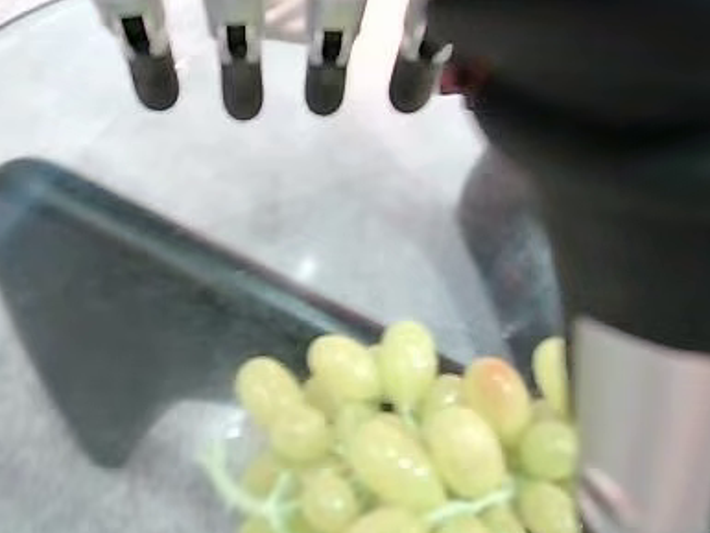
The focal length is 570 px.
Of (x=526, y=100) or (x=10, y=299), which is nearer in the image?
(x=526, y=100)

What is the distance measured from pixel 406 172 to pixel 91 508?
0.278 metres

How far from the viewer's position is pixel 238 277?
312 mm

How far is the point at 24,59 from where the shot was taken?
377mm

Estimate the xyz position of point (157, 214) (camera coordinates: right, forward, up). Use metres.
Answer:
(-0.118, 0.329, 0.031)

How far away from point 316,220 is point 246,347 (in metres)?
0.104

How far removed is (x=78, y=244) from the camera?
30.6cm

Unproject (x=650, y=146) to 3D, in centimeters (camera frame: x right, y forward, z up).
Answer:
(1.9, 3.8, 0.8)

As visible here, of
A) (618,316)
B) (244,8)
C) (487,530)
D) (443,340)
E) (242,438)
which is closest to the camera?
(618,316)

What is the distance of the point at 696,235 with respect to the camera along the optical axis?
4.0cm

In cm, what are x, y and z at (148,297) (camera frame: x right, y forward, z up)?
(-11.1, 29.6, -1.7)

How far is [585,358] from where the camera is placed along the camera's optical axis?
0.075m

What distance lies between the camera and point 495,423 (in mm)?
199

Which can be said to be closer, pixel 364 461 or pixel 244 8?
pixel 244 8

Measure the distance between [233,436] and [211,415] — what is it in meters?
0.020

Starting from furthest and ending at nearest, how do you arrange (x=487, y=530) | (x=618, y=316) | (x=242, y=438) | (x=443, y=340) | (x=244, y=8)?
(x=443, y=340), (x=242, y=438), (x=487, y=530), (x=244, y=8), (x=618, y=316)

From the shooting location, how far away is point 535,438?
19.8 cm

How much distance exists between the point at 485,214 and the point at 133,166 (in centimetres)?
23.2

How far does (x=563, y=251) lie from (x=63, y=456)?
0.830 ft

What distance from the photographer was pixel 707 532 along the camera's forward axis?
0.256ft

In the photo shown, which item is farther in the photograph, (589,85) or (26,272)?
(26,272)

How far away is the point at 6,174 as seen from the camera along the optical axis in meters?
0.318

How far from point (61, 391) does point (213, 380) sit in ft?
0.238
